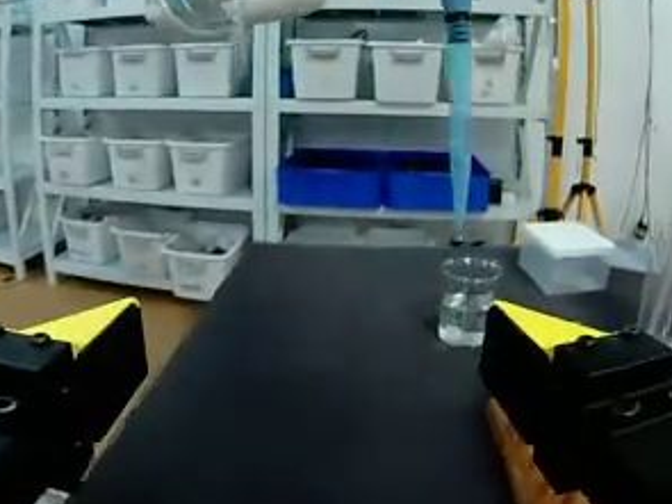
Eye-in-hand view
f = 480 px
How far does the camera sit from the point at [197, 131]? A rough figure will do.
2.4m
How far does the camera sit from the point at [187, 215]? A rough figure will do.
2.3m
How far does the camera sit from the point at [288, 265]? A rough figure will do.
0.7m
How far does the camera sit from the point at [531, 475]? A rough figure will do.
0.3m
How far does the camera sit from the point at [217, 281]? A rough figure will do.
2.0m
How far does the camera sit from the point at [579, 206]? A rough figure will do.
2.0m
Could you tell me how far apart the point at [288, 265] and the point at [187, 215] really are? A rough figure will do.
1.7m
